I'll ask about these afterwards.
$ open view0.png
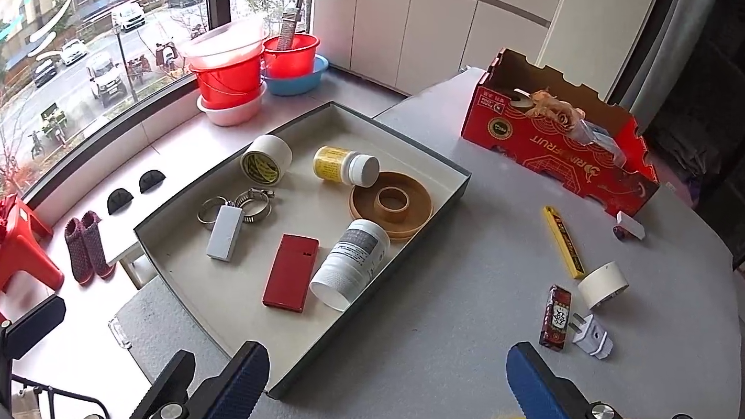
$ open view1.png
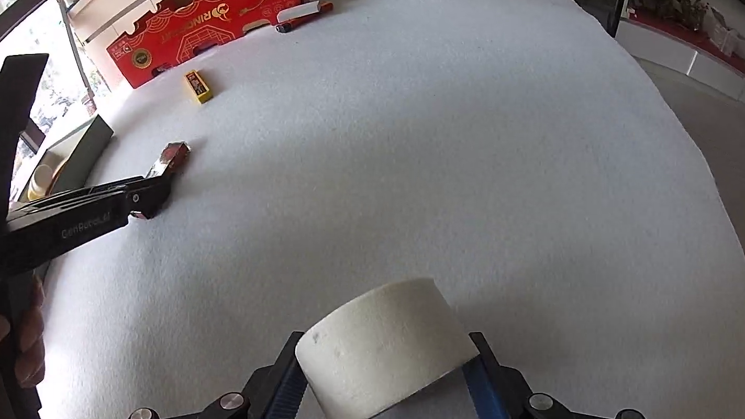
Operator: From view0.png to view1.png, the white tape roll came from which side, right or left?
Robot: right
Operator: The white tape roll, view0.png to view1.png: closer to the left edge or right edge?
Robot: left edge
